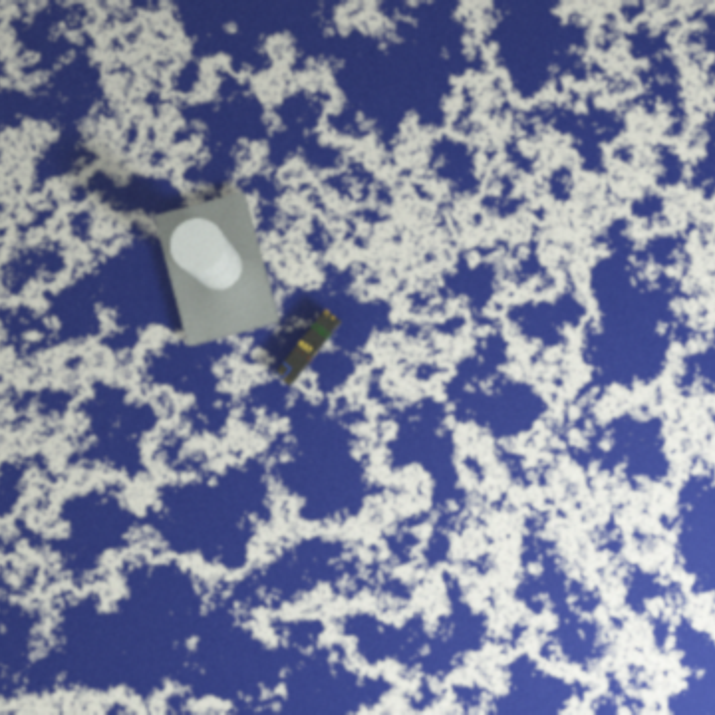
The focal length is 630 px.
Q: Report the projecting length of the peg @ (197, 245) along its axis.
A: approximately 0.066 metres
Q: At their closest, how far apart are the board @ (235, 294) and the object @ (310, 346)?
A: approximately 0.022 metres
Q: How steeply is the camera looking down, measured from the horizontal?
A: approximately 87 degrees
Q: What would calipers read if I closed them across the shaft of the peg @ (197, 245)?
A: approximately 0.034 metres
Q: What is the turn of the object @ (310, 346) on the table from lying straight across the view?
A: approximately 52 degrees
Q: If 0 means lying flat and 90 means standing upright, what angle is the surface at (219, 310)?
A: approximately 0 degrees
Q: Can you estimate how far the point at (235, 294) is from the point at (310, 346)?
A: approximately 0.068 metres
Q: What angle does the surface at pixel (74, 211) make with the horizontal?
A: approximately 0 degrees
